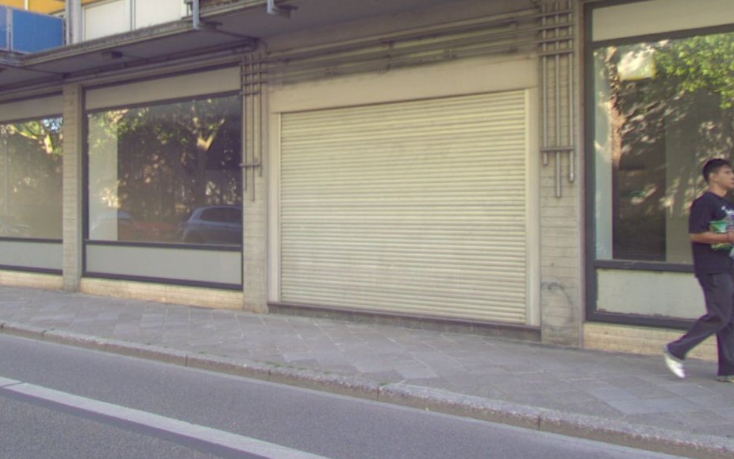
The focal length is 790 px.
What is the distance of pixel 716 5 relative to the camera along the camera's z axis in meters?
7.73

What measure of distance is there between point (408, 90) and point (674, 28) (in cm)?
275

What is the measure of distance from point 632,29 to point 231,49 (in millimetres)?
4982

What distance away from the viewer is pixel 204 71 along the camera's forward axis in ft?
35.9

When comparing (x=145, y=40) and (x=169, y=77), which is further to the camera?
(x=169, y=77)

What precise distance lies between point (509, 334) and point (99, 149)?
751 centimetres

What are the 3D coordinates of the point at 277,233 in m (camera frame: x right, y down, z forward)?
(-1.18, 0.06, 10.37)

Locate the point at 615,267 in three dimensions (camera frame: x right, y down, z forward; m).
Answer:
(2.34, 0.34, 8.21)

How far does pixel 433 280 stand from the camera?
922cm

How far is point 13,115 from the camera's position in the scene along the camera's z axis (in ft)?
44.3

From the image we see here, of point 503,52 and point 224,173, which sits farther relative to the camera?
point 224,173

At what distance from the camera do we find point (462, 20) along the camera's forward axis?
353 inches

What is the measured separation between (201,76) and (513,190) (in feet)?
15.8

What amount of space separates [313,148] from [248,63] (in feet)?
4.78

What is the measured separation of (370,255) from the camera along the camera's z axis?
962 centimetres

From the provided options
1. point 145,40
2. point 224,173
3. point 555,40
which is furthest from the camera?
point 224,173

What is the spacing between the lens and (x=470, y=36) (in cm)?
874

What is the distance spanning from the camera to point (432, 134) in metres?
9.21

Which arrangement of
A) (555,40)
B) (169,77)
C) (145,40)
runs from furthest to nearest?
(169,77) → (145,40) → (555,40)

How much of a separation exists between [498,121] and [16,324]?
6.50m

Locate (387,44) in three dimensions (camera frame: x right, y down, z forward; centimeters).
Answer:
(22, -211, 937)

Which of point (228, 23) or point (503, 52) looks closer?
point (503, 52)

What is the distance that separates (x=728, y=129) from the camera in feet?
48.5
